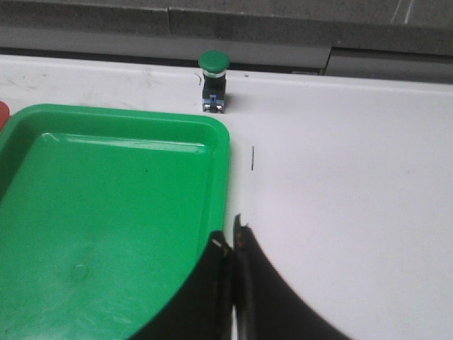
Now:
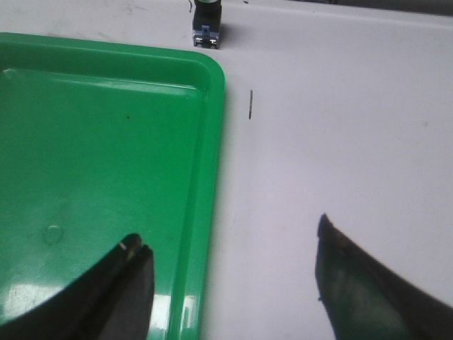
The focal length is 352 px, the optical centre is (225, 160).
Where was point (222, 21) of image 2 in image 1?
[227, 91]
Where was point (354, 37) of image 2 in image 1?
[340, 101]
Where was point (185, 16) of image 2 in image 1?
[195, 88]
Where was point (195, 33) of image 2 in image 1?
[204, 101]
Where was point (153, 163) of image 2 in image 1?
[168, 209]
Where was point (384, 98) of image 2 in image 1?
[369, 152]
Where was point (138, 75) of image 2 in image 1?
[156, 136]
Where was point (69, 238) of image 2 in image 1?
[93, 276]
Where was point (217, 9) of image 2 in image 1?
[223, 82]
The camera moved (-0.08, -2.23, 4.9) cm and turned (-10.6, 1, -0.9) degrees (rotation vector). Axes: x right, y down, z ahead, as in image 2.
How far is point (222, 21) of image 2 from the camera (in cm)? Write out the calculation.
Same point in image 1: (227, 91)
Lens distortion: small
With the camera's turn undone = (227, 91) rotated by (10.6, -1, 0.9) degrees = (222, 20)
Parallax in y = 20 - 21 = -1 px, too small to triangulate
Depth by eye ≈ 43.2 cm
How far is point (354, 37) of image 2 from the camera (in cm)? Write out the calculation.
Same point in image 1: (340, 101)
Lens distortion: small
With the camera's turn undone = (340, 101) rotated by (10.6, -1, 0.9) degrees = (340, 34)
Parallax in x = 340 - 354 = -14 px
Pixels from centre = 340 - 225 = 115 px
Depth = (focal length * move right - pixels from centre * move ahead) / parallax = (352 * (-0.08) - 115 * 4.9) / (-14) = (-28.16 - 563.5) / (-14) = -591.66 / (-14) = 42.3 cm
